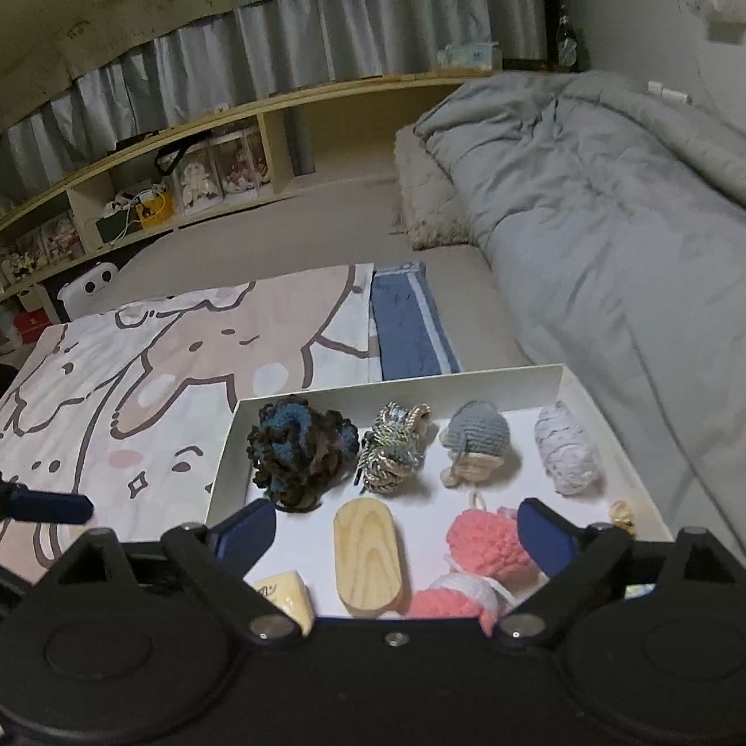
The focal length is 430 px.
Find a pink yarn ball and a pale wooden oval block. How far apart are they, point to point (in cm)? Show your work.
Pink yarn ball: pixel (482, 540), depth ≈ 25.6 cm
Pale wooden oval block: pixel (367, 560), depth ≈ 27.1 cm
Gap in the image plane ≈ 7.6 cm
Depth gap = 27.1 − 25.6 = 1.5 cm
Total distance = √(gap in the image plane² + depth gap²) = √(7.6² + 1.5²) = 7.7 cm
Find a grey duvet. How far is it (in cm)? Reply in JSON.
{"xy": [660, 257], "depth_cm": 34.0}
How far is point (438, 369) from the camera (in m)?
0.463
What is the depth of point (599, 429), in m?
0.329
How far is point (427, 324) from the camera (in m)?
0.527
